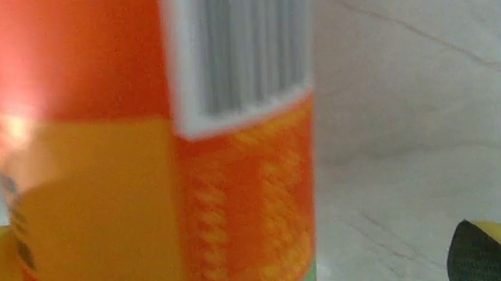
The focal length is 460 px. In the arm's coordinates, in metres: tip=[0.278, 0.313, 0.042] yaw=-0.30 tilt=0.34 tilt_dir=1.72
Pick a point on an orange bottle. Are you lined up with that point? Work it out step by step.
Orange bottle: at (146, 145)
Going straight down, the gripper lands at: (240, 248)
Gap right in the picture ≈ -0.009 m
Gap up in the picture ≈ 0.030 m
Picture right, in the arm's axes = (cos(yaw), sin(yaw)) = (cos(-0.30), sin(-0.30)) = (0.955, -0.296)
Picture up, in the arm's axes = (-sin(yaw), cos(yaw)) = (0.296, 0.955)
Move = gap right · picture right + gap up · picture up = -0.009 · (0.955, -0.296) + 0.030 · (0.296, 0.955) = (0.000, 0.031) m
New position = tip + move = (0.278, 0.313) + (0.000, 0.031) = (0.278, 0.344) m
Length of the move = √(0.000² + 0.031²) = 0.031 m
Lined up (within 0.02 m)? 0.031 ≥ 0.02, so no
